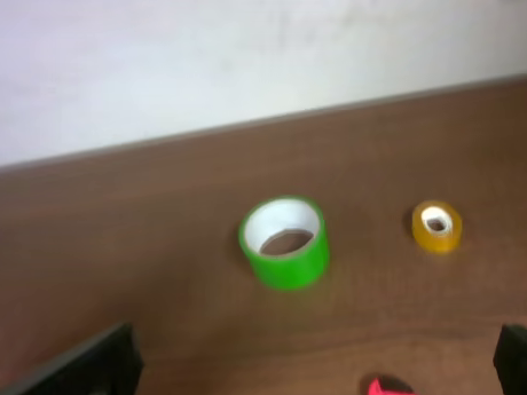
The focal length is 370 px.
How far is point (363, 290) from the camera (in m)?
0.378
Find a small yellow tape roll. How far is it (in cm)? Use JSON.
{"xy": [435, 218], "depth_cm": 41.8}
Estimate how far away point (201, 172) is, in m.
0.555
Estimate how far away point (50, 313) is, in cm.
41.1
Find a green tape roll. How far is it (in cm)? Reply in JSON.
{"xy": [289, 270], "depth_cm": 36.9}
